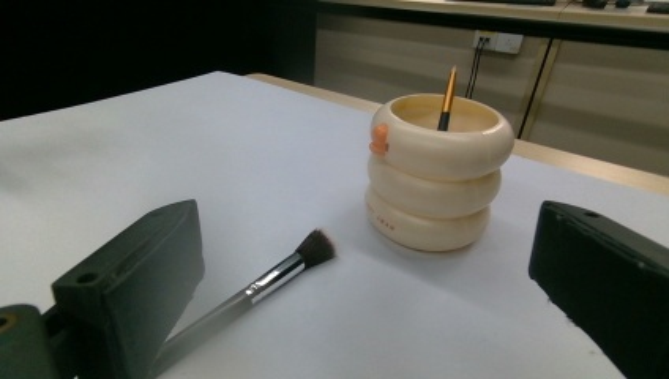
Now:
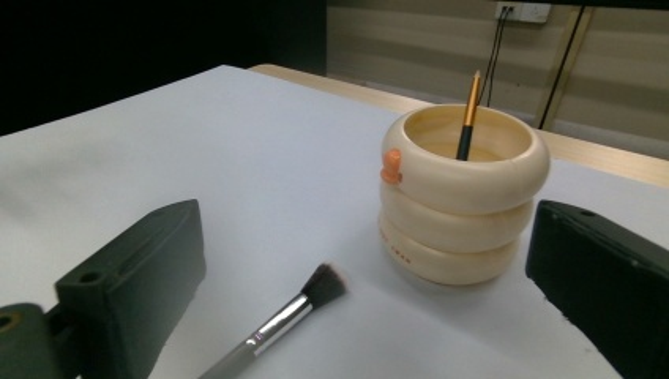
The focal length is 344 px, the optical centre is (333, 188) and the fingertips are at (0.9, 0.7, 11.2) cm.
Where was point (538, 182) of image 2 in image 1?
[504, 154]
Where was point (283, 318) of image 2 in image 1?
[278, 272]
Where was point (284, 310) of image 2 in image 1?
[280, 266]
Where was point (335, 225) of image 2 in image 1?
[325, 203]
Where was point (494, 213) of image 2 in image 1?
[467, 180]
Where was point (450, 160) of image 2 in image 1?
[431, 131]
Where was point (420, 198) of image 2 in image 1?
[404, 166]
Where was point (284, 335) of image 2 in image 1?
[279, 287]
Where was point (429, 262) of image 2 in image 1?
[411, 229]
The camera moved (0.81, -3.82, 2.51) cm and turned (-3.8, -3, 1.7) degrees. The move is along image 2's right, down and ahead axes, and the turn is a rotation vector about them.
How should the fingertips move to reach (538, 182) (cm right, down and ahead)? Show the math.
Match in image 1: (504, 154)
Lens distortion: small
Without the rotation = (504, 154) rotated by (3.8, 3, -1.7) degrees = (527, 124)
Parallax in y = 124 − 182 = -58 px
Pixels from centre = 124 − 188 = -64 px
Depth = (focal length × move down − pixels from centre × move ahead) / parallax = (344 × (-3.82) − (-64) × 2.51) / (-58) = (-1314.08 − (-160.64)) / (-58) = -1153.44 / (-58) = 19.9 cm
Right of the camera = (x − centre x) × depth / focal length = (538 − 333) × 19.9 / 344 = 11.9 cm
Down from the camera = (y − centre y) × depth / focal length = (182 − 188) × 19.9 / 344 = -0.3 cm
From the fingertips = (right, down, depth) − fingertips = (11.9, -0.3, 19.9) − (0.9, 0.7, 11.2) = (11.0, -1.0, 8.7) cm
Between the fingers? no
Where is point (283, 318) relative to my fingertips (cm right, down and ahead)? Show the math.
Match in image 1: (278, 272)
Lens distortion: small
Without the rotation = (278, 272) rotated by (3.8, 3, -1.7) degrees = (299, 249)
Parallax in y = 249 − 318 = -69 px
Pixels from centre = 249 − 188 = 61 px
Depth = (focal length × move down − pixels from centre × move ahead) / parallax = (344 × (-3.82) − 61 × 2.51) / (-69) = (-1314.08 − 153.11) / (-69) = -1467.19 / (-69) = 21.3 cm
Right of the camera = (x − centre x) × depth / focal length = (283 − 333) × 21.3 / 344 = -3.1 cm
Down from the camera = (y − centre y) × depth / focal length = (318 − 188) × 21.3 / 344 = 8.0 cm
From the fingertips = (right, down, depth) − fingertips = (-3.1, 8.0, 21.3) − (0.9, 0.7, 11.2) = (-4.0, 7.3, 10.1) cm
Between the fingers? no
